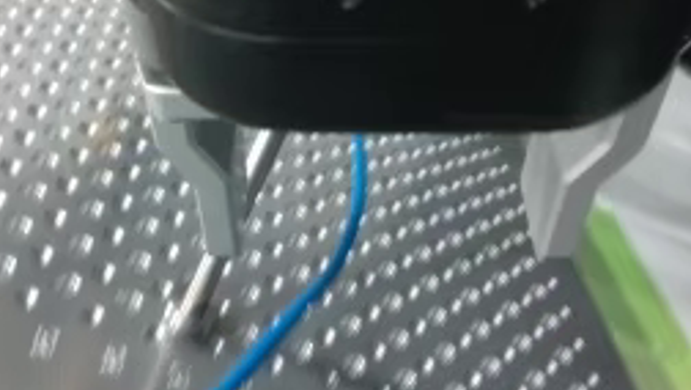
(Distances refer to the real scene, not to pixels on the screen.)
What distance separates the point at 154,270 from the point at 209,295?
0.090 feet

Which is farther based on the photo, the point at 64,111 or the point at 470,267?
the point at 470,267

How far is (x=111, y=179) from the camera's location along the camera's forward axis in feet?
1.020

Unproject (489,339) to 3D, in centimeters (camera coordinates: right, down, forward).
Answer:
(5.7, 5.8, 33.4)

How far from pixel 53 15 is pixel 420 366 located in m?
0.237

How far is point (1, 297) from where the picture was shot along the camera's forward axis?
24.4cm

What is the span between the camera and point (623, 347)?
1.233 feet

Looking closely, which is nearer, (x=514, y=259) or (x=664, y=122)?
(x=514, y=259)

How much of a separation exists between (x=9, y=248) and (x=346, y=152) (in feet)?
0.608

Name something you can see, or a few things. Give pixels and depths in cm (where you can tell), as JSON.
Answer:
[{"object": "cable", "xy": [341, 256]}, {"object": "thin plain post", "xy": [207, 284], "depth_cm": 26.1}]

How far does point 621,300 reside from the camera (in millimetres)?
410

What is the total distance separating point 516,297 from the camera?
0.369 metres

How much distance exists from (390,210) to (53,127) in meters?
0.151

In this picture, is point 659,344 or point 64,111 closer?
point 64,111

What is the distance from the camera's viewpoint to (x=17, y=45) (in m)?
0.357

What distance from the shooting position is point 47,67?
35.2 cm

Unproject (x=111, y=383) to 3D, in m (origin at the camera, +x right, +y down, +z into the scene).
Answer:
(-0.067, 0.054, 0.237)

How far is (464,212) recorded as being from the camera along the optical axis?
16.18 inches
